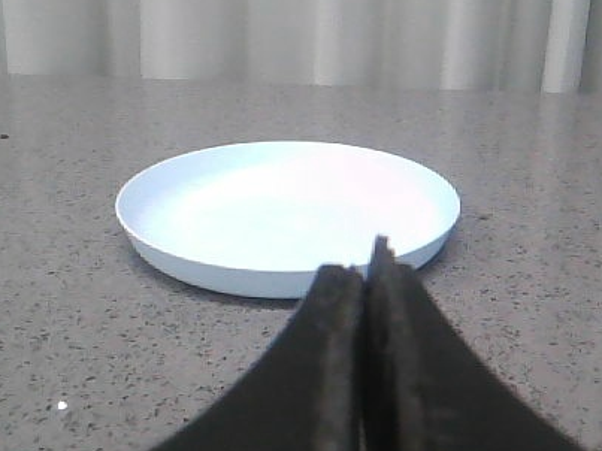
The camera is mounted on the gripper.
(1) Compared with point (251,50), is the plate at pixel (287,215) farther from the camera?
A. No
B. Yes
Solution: A. No
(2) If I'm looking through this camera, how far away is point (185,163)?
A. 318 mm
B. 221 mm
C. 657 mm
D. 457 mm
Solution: D. 457 mm
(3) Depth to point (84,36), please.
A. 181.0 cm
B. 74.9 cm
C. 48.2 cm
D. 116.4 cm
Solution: B. 74.9 cm
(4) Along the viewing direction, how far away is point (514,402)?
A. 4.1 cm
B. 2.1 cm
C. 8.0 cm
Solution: C. 8.0 cm
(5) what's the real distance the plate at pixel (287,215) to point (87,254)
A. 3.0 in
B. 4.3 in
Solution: B. 4.3 in
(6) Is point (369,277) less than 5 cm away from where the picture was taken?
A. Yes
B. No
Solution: B. No
